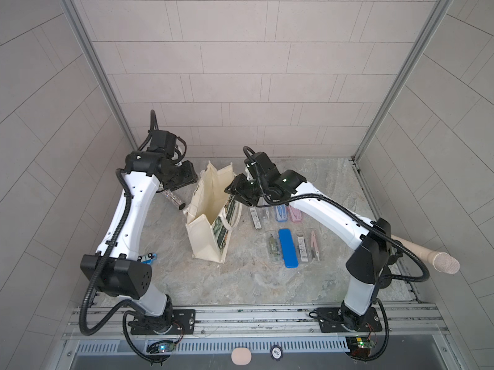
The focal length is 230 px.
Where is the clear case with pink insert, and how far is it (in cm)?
(315, 251), 88.1 cm
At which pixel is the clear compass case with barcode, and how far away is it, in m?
(302, 240), 0.903 m
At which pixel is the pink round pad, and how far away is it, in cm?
(241, 356), 66.1 cm
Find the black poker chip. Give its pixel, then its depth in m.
(276, 352), 0.683 m
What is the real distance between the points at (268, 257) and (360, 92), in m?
0.786
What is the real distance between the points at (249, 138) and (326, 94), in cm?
40.2
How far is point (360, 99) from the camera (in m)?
0.985
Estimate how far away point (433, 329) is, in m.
0.727
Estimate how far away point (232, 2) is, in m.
0.733
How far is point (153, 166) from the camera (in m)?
0.493
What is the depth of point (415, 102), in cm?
84.2
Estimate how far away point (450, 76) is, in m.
0.710
